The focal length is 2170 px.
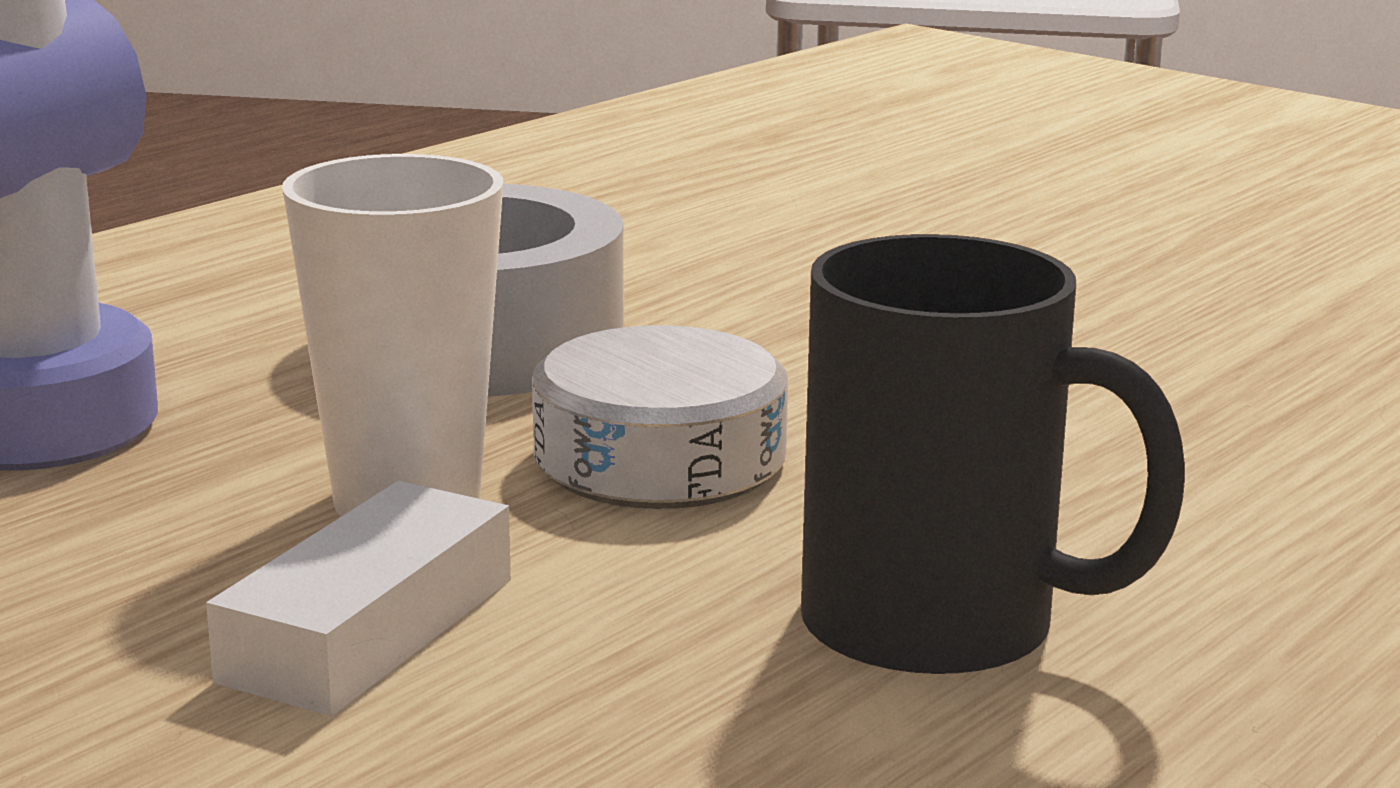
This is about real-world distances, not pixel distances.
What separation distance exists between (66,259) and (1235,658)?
394 millimetres

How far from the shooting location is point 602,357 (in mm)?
725

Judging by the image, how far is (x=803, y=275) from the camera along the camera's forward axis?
919mm

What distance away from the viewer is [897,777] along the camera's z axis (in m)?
0.55

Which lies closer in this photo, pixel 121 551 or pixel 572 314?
pixel 121 551

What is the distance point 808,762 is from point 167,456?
0.931 feet

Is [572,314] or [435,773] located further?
[572,314]

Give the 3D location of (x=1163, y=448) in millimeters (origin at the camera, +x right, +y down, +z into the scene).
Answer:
(121, 14, 568)

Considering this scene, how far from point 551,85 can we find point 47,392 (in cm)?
301.8

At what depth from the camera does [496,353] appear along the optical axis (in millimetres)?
781

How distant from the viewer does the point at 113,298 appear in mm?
883

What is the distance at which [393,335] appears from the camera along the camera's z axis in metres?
0.65

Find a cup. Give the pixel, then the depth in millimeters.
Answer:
(398, 316), 646 millimeters

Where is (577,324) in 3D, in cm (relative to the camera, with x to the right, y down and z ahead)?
(-4.5, -2.5, 79.4)

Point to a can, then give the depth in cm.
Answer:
[660, 416], 68.2 cm

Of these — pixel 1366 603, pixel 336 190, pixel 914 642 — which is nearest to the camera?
pixel 914 642

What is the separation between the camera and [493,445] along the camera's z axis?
0.74 metres

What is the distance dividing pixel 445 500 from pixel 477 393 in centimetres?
4.6

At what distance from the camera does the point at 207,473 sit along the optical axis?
0.72m
